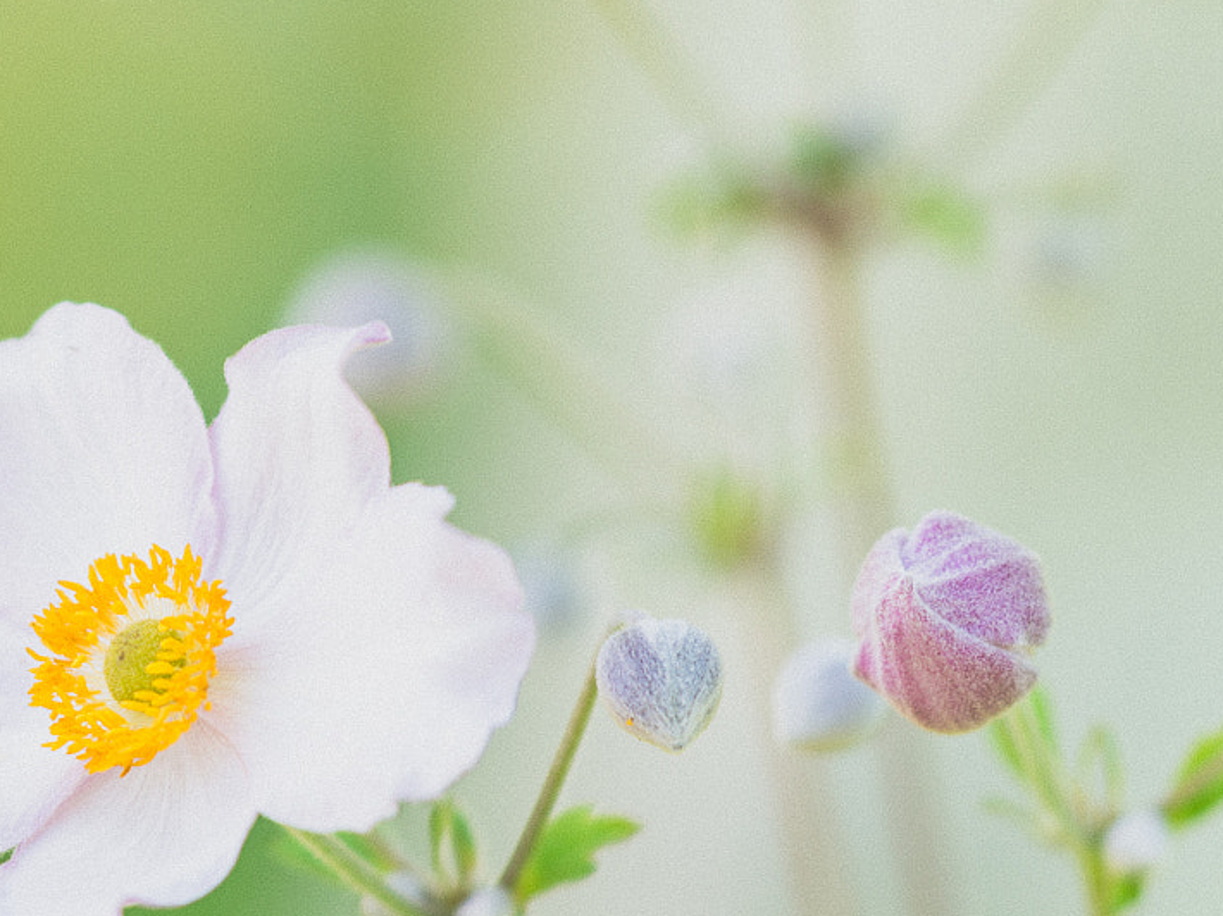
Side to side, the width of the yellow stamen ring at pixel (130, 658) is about 0.6in.
